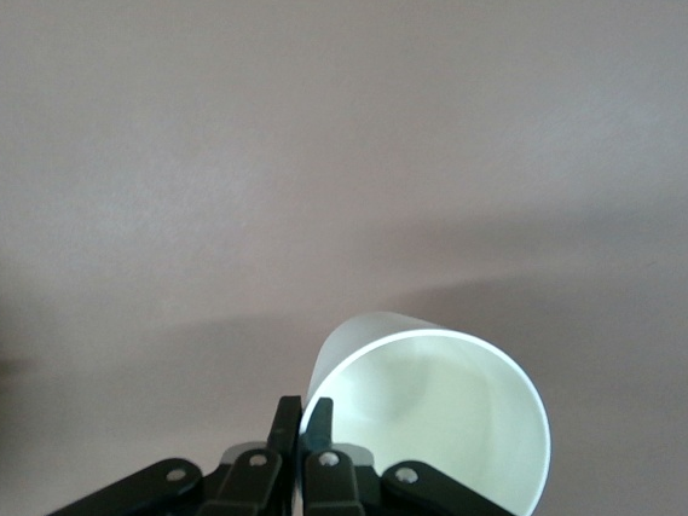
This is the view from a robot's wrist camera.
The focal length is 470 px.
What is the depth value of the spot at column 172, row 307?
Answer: 0.330 m
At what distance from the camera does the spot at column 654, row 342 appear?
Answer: 0.334 m
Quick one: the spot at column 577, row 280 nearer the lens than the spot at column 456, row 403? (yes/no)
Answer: No
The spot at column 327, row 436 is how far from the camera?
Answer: 0.133 m
